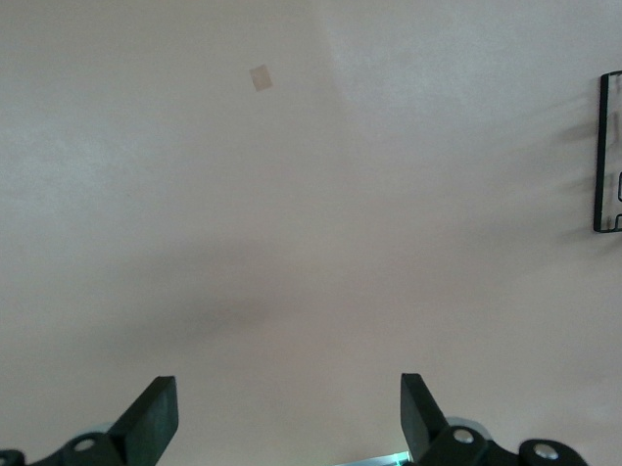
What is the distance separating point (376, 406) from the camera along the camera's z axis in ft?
2.053

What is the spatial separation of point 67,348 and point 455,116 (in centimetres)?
68.8

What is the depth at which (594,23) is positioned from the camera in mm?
507

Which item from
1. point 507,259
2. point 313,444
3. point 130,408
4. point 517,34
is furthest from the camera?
point 313,444

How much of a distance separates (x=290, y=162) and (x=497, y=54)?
12.54 inches

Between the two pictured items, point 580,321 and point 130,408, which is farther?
point 580,321

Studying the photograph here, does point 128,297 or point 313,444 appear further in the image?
point 313,444

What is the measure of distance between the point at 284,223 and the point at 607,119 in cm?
48.3

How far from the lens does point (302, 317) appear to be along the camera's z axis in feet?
1.940

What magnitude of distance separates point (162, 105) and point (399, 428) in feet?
2.065

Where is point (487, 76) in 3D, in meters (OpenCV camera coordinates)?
(0.243, -0.216, 0.520)

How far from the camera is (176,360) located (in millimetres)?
605

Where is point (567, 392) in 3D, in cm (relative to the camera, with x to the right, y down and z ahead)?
(43.1, 26.7, 62.4)

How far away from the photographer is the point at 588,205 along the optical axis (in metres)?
0.558

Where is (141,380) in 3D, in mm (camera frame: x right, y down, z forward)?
(-275, 239, 611)

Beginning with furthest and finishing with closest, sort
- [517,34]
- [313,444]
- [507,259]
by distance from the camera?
[313,444] > [507,259] > [517,34]

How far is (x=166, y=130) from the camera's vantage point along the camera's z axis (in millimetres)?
531

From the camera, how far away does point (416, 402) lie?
0.123 meters

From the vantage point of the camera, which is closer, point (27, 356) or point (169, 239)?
point (169, 239)

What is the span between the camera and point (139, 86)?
1.700 feet

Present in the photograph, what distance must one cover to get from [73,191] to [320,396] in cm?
49.2

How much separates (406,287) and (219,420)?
381mm

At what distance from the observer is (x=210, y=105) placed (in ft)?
1.720
